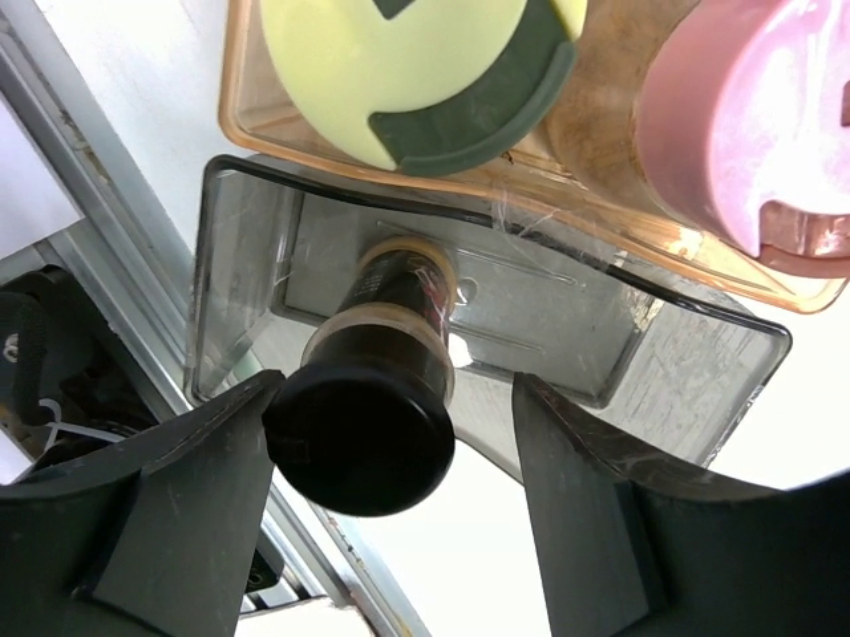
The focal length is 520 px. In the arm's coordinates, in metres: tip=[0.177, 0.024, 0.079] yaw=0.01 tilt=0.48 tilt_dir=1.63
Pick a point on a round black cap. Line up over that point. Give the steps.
Round black cap: at (359, 434)
Where the gripper would land: (396, 382)
Error right in the picture ≈ -0.005 m
Error up in the picture ≈ 0.010 m (as if seen from straight overhead; perspective puts the point's pixel below the landing spot)
Picture right, in the arm's axes = (cos(yaw), sin(yaw)) = (cos(0.01), sin(0.01)) = (1.000, 0.010)
Picture up, in the arm's axes = (-sin(yaw), cos(yaw)) = (-0.010, 1.000)
Move = error right × picture right + error up × picture up = -0.005 × (1.000, 0.010) + 0.010 × (-0.010, 1.000) = (-0.005, 0.010) m
Goal = tip + move = (0.177, 0.024) + (-0.005, 0.010) = (0.172, 0.034) m
Length of the move = √((-0.005)² + 0.010²) = 0.011 m
Lined up to begin with (within 0.02 m)? 0.011 < 0.02, so yes
